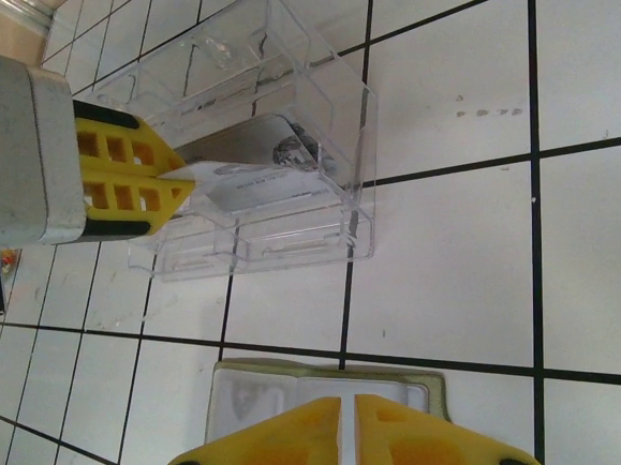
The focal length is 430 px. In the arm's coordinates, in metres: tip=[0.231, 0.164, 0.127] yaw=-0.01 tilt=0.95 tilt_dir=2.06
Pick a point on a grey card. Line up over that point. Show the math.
Grey card: pixel (252, 171)
Spot straight below the gripper: (494, 409)
Offset right in the picture ≈ -0.090 m
Offset up in the picture ≈ 0.118 m
Picture right, in the arm's axes = (cos(yaw), sin(yaw)) = (cos(-0.01), sin(-0.01)) = (1.000, -0.010)
Picture up, in the arm's axes = (-sin(yaw), cos(yaw)) = (0.010, 1.000)
Move = offset right · picture right + offset up · picture up = -0.090 · (1.000, -0.010) + 0.118 · (0.010, 1.000) = (-0.089, 0.119) m
Target = tip + move = (0.231, 0.164) + (-0.089, 0.119) = (0.142, 0.283) m
Distance to move = √((-0.089)² + 0.119²) = 0.149 m
Lined up to begin with (within 0.02 m)? 0.149 ≥ 0.02, so no
